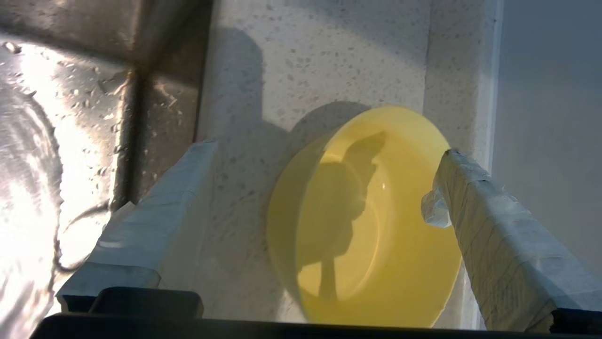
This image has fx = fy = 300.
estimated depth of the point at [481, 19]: 21 cm
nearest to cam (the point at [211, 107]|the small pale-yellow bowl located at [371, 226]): the point at [211, 107]
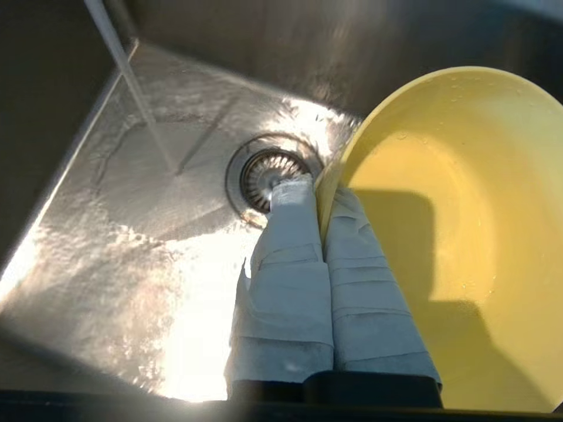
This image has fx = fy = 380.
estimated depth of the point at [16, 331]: 41 cm
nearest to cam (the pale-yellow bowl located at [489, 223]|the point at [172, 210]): the pale-yellow bowl located at [489, 223]
